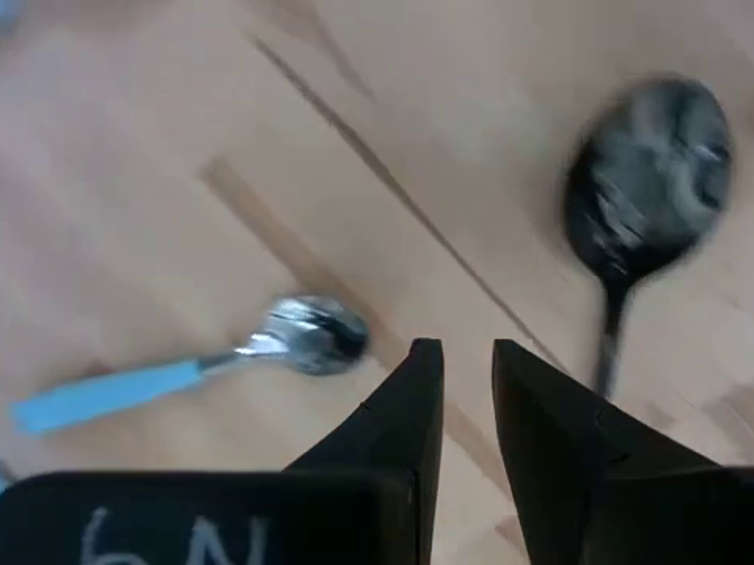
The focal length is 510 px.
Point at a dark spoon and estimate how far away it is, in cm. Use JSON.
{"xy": [649, 174], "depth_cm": 12.0}
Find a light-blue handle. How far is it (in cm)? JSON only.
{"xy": [88, 399], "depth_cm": 19.1}
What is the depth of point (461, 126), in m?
0.138
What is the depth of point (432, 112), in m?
0.138
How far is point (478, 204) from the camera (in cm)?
14.4
